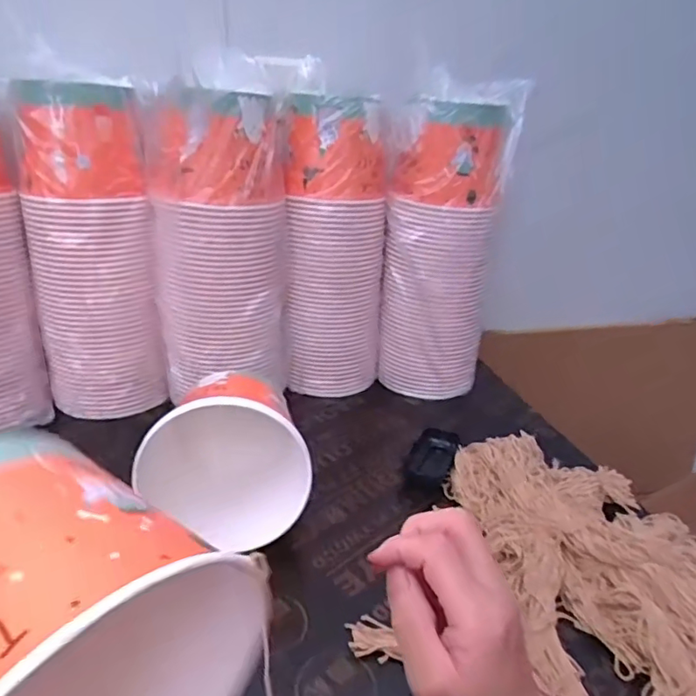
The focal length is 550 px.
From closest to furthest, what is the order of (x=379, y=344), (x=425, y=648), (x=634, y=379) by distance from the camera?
1. (x=425, y=648)
2. (x=379, y=344)
3. (x=634, y=379)

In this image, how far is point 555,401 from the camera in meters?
1.514

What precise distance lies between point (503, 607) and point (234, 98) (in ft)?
2.003

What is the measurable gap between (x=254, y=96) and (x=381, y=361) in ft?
1.397

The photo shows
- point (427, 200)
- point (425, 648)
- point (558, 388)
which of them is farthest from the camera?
point (558, 388)

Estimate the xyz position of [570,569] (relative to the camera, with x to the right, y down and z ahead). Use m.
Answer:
(0.208, 0.207, 0.515)

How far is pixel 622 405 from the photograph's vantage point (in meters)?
1.315

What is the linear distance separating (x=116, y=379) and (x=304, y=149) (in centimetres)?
40.9

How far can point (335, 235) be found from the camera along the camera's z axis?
0.786 m

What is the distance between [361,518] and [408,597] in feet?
1.055

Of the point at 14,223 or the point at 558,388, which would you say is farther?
the point at 558,388

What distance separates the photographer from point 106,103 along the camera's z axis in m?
0.666

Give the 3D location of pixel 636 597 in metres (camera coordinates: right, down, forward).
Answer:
(0.247, 0.214, 0.471)

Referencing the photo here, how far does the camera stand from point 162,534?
0.235 m

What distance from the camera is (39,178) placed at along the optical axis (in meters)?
0.664

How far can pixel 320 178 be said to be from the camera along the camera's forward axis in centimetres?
75.4

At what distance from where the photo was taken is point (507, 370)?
1.552m

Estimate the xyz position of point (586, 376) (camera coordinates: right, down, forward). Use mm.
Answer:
(589, 70, 1360)

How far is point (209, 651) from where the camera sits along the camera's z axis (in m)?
0.324

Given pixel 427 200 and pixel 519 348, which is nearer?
pixel 427 200

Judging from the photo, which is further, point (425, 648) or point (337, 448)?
point (337, 448)

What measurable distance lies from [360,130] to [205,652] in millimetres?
642

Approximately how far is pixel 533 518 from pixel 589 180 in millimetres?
441
